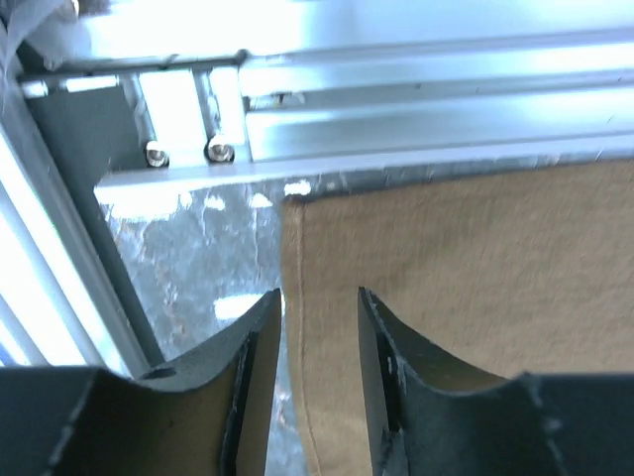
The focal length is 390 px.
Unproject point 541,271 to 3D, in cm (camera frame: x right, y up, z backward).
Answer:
(11.5, -1.7, -20.3)

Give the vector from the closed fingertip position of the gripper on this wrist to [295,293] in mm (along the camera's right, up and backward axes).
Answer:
(-12, -9, -51)

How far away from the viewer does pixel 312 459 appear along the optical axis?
11.70 inches

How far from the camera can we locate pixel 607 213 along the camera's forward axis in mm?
184

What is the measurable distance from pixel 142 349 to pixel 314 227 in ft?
0.437

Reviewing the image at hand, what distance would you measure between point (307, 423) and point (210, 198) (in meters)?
0.182

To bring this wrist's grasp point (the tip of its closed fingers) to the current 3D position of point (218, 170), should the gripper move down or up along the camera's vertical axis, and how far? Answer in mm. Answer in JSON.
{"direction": "up", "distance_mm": 49}

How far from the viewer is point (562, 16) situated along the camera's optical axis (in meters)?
0.156

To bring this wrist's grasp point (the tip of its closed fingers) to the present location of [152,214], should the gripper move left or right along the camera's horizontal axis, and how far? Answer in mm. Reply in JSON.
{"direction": "left", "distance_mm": 73}

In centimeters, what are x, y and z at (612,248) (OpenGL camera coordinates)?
(14.9, -0.5, -19.7)

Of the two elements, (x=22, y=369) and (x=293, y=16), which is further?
(x=293, y=16)

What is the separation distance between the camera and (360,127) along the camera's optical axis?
6.73 inches

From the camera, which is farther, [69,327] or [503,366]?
[503,366]

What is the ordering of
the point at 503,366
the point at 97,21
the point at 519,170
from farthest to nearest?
the point at 503,366 > the point at 519,170 > the point at 97,21

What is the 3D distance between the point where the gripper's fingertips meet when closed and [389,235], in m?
0.052

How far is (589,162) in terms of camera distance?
0.169 meters

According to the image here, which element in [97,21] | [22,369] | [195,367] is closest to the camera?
[22,369]

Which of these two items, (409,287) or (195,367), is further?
(409,287)

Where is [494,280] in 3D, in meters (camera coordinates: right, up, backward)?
(0.091, -0.021, -0.204)

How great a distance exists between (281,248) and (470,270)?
0.097m

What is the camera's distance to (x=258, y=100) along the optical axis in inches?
6.59

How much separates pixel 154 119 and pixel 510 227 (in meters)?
0.169

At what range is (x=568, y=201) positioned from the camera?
180mm

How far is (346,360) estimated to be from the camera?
233mm

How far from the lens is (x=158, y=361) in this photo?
0.233 metres

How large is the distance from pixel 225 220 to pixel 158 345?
95 millimetres

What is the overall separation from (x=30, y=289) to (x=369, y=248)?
166 millimetres
